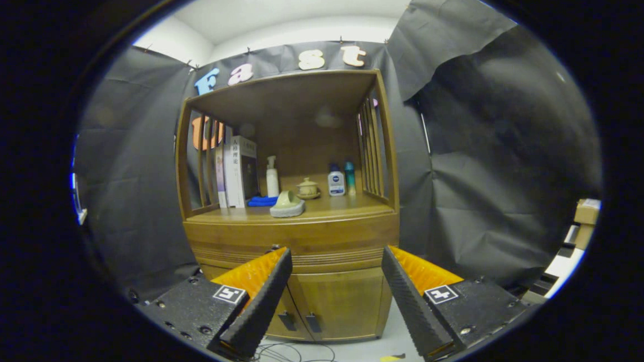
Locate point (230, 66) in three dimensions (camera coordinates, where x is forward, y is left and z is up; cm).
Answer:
(100.3, 79.3, 105.6)

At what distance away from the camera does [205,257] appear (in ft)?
1.139

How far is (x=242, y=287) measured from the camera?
0.254ft

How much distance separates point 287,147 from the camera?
0.694 m

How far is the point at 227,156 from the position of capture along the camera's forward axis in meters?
0.535

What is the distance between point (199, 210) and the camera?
42.7 cm

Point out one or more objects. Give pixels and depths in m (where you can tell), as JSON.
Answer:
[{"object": "small lidded pot", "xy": [307, 189], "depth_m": 0.621}, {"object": "countertop", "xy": [335, 209]}, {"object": "black cloth wall", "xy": [496, 160]}, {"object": "blue cloth", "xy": [262, 201], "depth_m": 0.558}, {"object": "wooden cabinet", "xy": [291, 238], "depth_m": 0.344}, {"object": "white pump bottle", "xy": [272, 178], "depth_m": 0.654}]

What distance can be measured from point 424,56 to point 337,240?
1.003 metres

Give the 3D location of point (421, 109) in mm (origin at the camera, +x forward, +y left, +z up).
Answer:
(898, -602, 513)

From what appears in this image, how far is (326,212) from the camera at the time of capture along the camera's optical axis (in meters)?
0.400

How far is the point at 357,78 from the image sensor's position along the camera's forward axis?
363 mm

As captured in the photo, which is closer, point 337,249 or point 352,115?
point 337,249

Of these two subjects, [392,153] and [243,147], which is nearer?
[392,153]

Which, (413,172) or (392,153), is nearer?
(392,153)

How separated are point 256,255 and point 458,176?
35.38 inches

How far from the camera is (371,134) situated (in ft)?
1.572

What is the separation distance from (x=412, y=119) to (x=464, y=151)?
0.387 m

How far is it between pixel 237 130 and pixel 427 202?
1.046 metres
